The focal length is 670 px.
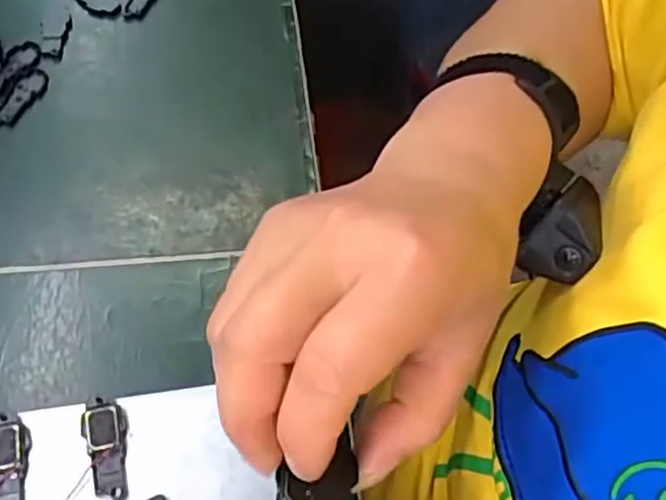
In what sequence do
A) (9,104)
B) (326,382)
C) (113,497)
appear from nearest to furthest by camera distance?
(326,382) → (113,497) → (9,104)

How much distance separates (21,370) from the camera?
0.28 metres

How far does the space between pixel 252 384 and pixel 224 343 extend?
14 millimetres

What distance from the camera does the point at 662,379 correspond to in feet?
0.75

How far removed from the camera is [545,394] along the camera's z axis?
261mm

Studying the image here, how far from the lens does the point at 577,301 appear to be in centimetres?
26.5

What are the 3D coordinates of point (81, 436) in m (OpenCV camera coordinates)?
(-0.095, 0.071, 0.244)

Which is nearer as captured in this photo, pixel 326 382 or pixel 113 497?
pixel 326 382

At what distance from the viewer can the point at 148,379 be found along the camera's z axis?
276 millimetres

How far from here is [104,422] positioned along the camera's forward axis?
0.25 metres

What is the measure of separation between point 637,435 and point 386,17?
56.2 cm

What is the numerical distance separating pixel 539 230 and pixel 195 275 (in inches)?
5.85

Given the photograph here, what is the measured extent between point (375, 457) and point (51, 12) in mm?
317

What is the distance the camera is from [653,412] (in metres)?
0.23

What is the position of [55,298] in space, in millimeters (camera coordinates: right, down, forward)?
(-125, 22, 292)

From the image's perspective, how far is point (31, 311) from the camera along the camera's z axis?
289 mm

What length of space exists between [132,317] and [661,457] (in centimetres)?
20.9

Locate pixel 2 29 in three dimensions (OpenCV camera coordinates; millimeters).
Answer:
(-185, -123, 366)

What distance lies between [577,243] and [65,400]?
8.58 inches

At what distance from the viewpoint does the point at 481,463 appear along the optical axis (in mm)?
297

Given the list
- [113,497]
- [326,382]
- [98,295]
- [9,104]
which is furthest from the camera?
[9,104]

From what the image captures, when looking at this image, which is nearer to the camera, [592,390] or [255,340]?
[255,340]
